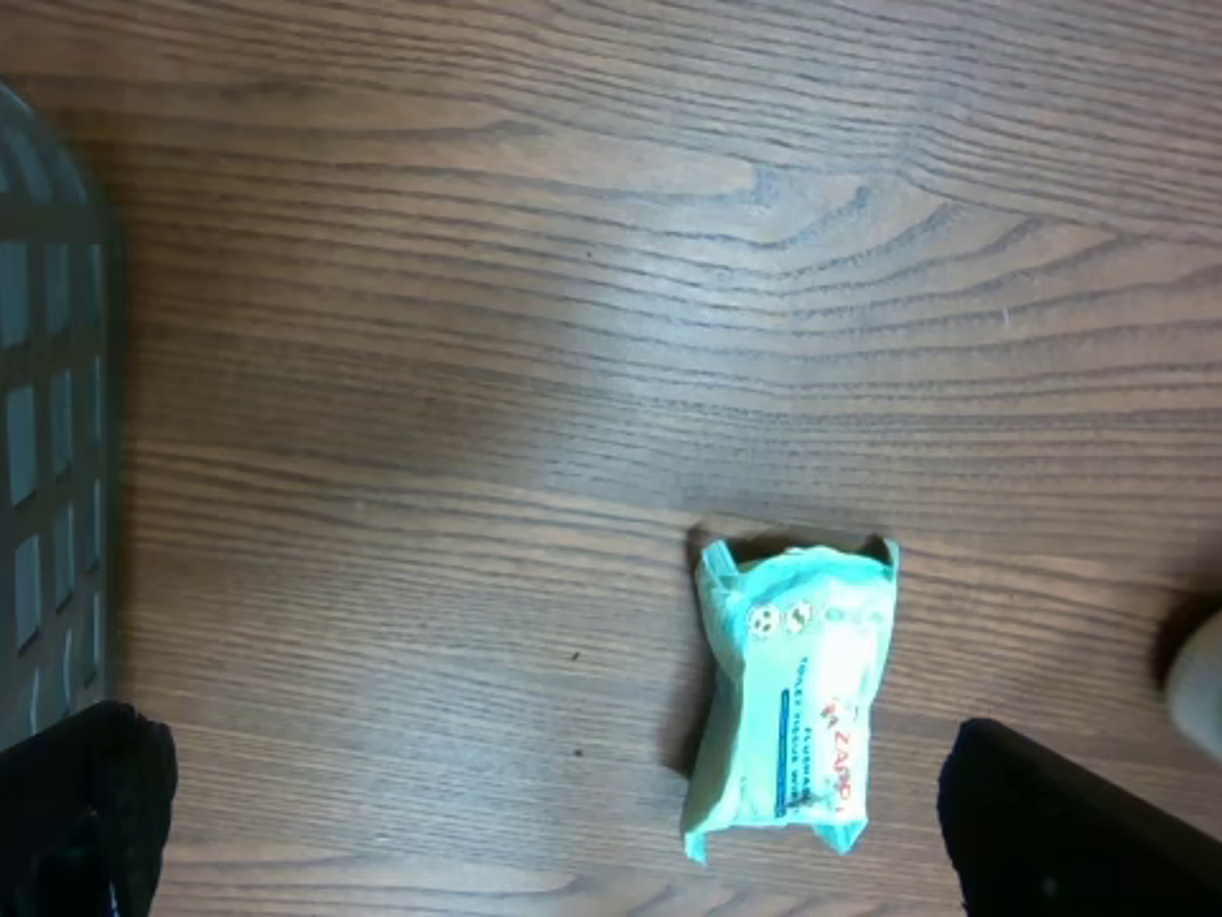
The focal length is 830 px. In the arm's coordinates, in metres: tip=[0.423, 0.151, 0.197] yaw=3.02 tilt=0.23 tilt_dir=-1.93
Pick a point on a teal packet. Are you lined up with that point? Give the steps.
Teal packet: at (795, 607)
Going straight down, the gripper lands at: (515, 425)
Gap right in the image ≈ 0.096 m
Gap up in the image ≈ -0.060 m
Image right, in the arm's axes = (cos(yaw), sin(yaw)) = (cos(3.02), sin(3.02)) = (-0.993, 0.121)
Image up, in the arm's axes = (-sin(yaw), cos(yaw)) = (-0.121, -0.993)
Move = gap right · image right + gap up · image up = 0.096 · (-0.993, 0.121) + (-0.060) · (-0.121, -0.993) = (-0.088, 0.071) m
Target = tip + move = (0.423, 0.151) + (-0.088, 0.071) = (0.335, 0.222) m
Length of the move = √((-0.088)² + 0.071²) = 0.113 m
Lined up (within 0.02 m)? 0.113 ≥ 0.02, so no
